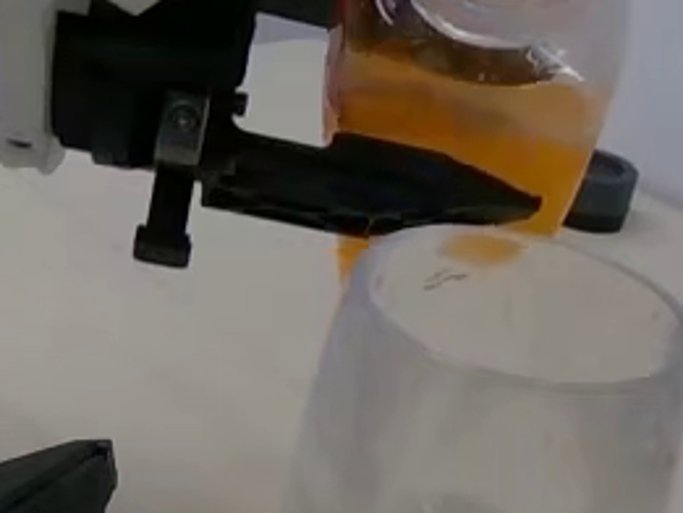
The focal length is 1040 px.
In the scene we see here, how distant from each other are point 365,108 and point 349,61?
0.41 inches

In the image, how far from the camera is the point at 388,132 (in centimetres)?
22.0

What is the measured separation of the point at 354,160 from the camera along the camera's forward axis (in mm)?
218

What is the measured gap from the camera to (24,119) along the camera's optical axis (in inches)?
8.62

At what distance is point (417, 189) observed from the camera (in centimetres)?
21.8

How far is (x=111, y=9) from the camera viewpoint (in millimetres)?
206

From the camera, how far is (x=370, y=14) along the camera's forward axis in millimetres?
206

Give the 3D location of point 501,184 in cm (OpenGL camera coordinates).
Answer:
(3.4, 1.5, -22.3)

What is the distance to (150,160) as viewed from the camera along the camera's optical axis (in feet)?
0.736

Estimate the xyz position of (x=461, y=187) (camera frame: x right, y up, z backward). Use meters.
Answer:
(0.025, 0.014, -0.220)

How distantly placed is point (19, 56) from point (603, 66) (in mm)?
115

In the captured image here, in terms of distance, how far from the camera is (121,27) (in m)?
0.207

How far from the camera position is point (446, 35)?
20.4 centimetres

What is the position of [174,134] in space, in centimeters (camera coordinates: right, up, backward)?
(-3.4, 2.4, -21.2)
